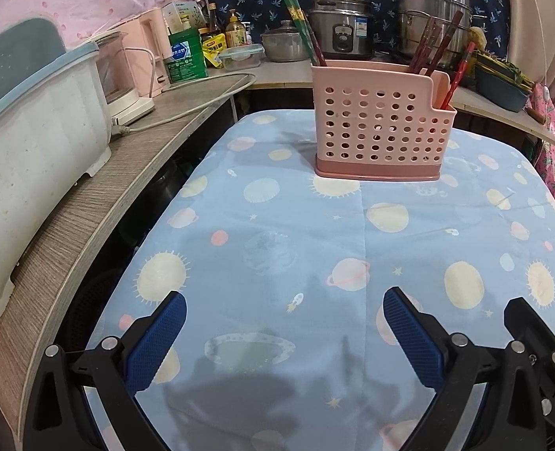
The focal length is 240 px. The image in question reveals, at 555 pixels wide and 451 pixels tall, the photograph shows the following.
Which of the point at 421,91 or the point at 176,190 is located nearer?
the point at 421,91

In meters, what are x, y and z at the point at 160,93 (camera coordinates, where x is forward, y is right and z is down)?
(0.526, -0.316, -0.353)

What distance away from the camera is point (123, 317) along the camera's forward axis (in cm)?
20.6

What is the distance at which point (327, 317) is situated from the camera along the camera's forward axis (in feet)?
0.628

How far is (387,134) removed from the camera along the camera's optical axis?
9.87 inches

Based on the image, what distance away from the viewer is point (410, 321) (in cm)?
8.0

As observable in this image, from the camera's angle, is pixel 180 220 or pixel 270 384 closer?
pixel 270 384

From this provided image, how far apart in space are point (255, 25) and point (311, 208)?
111.5 centimetres

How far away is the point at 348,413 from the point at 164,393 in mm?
151

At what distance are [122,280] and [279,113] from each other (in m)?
0.421

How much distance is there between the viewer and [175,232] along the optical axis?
0.276m

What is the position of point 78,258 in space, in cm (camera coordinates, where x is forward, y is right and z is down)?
(17.9, -19.9, 3.5)

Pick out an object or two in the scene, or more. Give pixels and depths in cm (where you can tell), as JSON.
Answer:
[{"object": "white-and-teal tub", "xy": [26, 153]}, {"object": "blue planet-print tablecloth", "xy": [282, 219], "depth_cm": 26.9}, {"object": "wooden counter", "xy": [124, 153], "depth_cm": 30.9}, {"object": "rice cooker", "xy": [341, 26], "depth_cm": 58.0}, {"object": "pink perforated utensil holder", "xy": [380, 129], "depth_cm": 24.9}]

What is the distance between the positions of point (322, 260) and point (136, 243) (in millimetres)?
410

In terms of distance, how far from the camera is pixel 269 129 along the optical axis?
16.42 inches

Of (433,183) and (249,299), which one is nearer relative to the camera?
(249,299)

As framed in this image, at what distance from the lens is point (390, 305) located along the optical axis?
102 mm

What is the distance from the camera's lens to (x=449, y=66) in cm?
51.2
